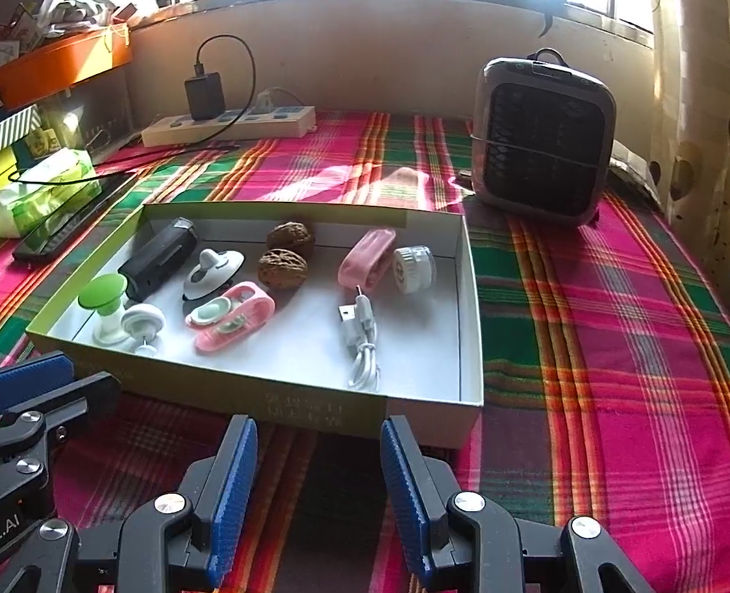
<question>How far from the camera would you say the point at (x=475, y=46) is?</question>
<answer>It's about 48 cm away.</answer>
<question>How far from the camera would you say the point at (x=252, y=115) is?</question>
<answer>It's about 49 cm away.</answer>
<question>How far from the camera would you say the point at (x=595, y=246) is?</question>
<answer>It's about 30 cm away.</answer>
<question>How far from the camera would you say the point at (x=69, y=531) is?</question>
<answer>It's about 5 cm away.</answer>
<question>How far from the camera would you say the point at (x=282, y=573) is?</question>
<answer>It's about 12 cm away.</answer>
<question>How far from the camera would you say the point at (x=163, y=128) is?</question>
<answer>It's about 49 cm away.</answer>
